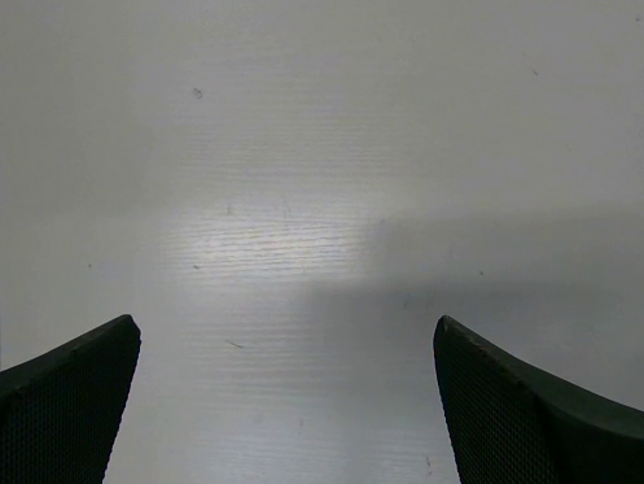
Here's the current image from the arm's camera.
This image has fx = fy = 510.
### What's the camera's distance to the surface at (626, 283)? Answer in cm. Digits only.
30.9

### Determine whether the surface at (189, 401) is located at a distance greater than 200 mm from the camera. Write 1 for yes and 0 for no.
1

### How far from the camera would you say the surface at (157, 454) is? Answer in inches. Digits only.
13.3

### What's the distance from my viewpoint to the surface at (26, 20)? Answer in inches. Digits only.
14.0

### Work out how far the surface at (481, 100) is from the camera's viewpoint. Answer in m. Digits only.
0.321

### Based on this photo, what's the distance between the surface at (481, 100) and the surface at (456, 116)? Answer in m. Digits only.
0.017

